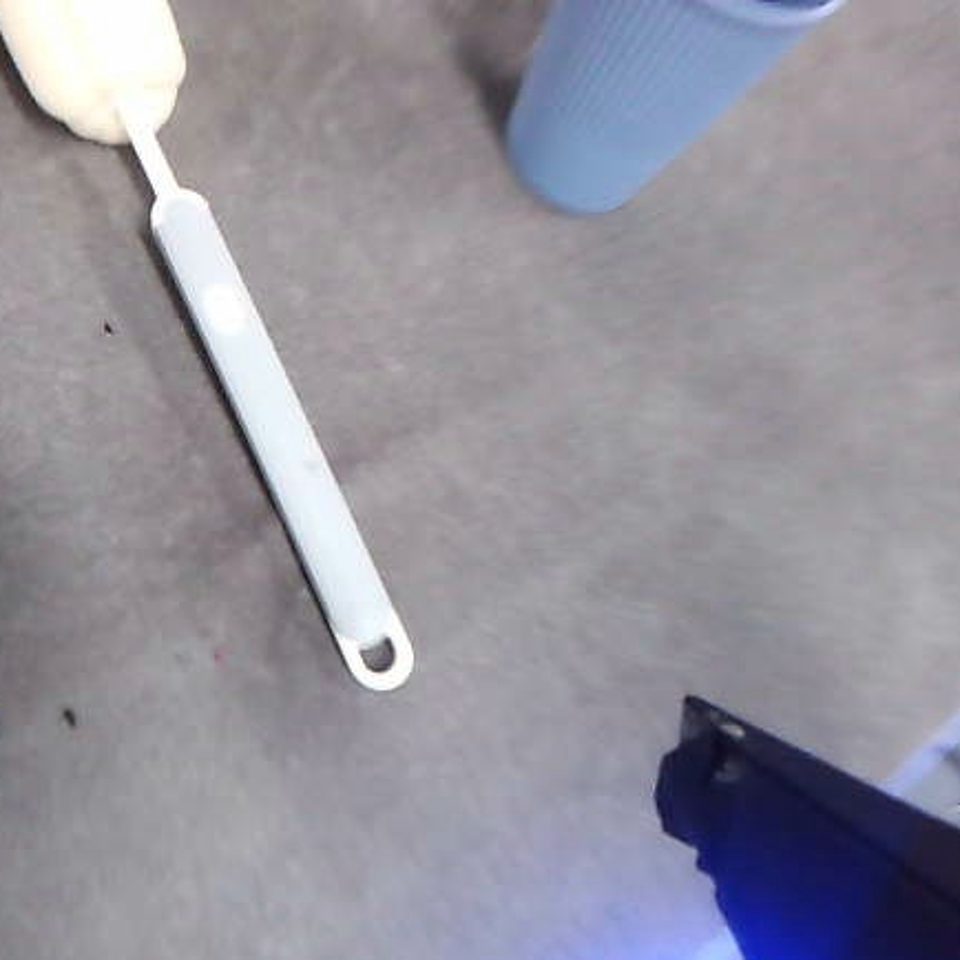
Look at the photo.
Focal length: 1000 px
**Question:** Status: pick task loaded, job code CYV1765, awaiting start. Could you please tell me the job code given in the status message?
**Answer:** CYV1765

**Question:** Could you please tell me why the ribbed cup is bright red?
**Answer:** It isn't red; it's blue.

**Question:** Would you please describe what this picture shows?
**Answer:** A pale-handled tool with a cream-coloured, sponge-like head and a blue ribbed cup are on a grey surface, with a dark gripper part at the lower right.

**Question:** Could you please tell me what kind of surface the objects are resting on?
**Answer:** A mottled grey surface

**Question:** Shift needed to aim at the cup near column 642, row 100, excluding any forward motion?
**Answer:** right by 9.7 centimeters, up by 8.8 centimeters

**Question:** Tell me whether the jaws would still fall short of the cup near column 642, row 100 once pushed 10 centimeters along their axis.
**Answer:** yes

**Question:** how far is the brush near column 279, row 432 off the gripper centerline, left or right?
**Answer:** left by 1.7 centimeters

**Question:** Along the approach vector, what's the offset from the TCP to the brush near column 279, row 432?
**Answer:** 17.7 centimeters

